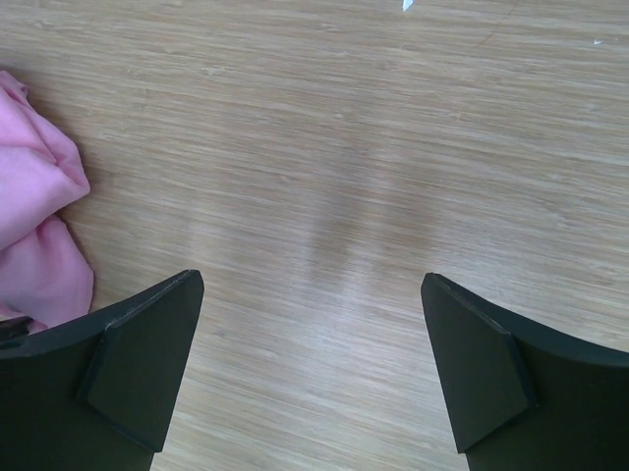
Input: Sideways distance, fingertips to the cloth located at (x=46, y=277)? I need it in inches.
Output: Left by 8.4in
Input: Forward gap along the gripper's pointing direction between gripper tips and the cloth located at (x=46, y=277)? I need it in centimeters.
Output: ~8.6cm
